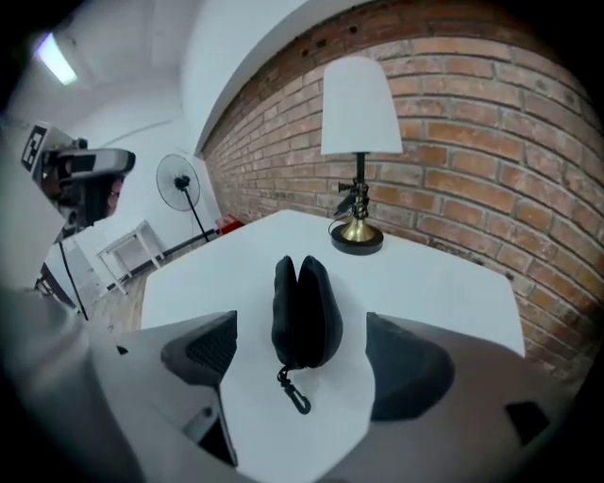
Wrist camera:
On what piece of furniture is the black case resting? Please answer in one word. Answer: Table
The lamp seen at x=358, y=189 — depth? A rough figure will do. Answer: 28 cm
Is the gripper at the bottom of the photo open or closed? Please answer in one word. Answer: Open
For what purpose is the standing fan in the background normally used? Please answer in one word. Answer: Cooling
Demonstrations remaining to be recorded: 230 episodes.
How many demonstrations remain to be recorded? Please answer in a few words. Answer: 230 episodes
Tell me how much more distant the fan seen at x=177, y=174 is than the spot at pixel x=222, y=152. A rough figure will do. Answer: 29 cm
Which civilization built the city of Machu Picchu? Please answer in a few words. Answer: The Inca civilization
